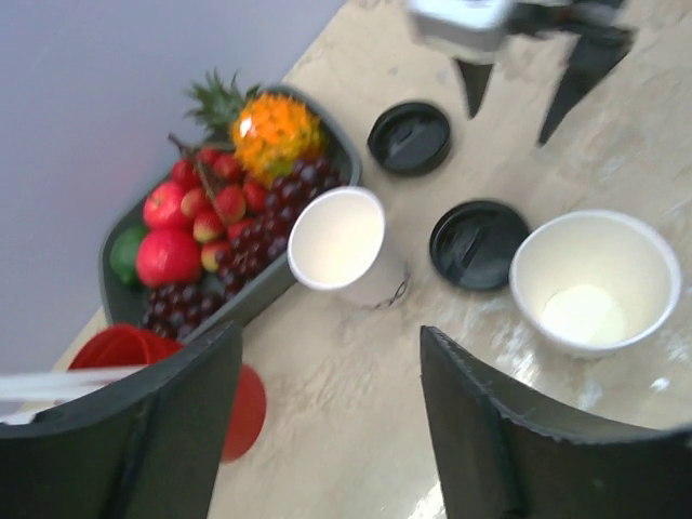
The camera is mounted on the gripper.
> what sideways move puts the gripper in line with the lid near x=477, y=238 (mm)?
right: 129 mm
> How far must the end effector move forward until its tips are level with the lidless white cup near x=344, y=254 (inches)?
around 7.1 in
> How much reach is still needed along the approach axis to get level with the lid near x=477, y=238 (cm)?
around 20.4 cm
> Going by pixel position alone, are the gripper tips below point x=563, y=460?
no
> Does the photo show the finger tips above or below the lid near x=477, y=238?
below
